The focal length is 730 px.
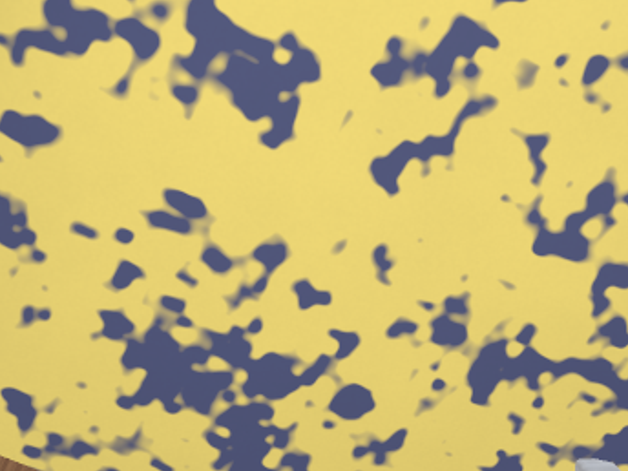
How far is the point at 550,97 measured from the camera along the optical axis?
0.115 m

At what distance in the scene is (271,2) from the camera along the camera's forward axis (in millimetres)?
108

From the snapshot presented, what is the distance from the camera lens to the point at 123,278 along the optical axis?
0.129m

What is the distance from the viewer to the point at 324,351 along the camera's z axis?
136 mm

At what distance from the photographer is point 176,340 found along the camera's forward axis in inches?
5.29

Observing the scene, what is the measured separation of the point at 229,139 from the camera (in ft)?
0.386
